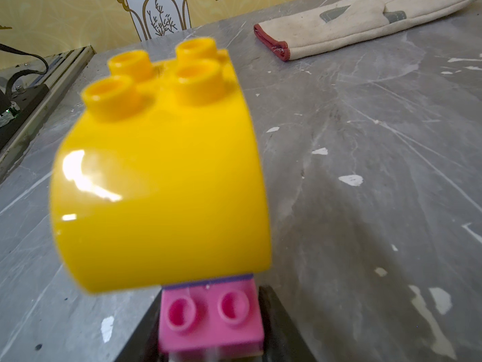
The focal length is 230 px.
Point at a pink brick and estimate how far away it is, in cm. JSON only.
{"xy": [209, 322], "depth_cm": 6.7}
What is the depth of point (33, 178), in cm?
20.3
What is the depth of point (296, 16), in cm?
32.9
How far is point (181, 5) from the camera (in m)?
0.48
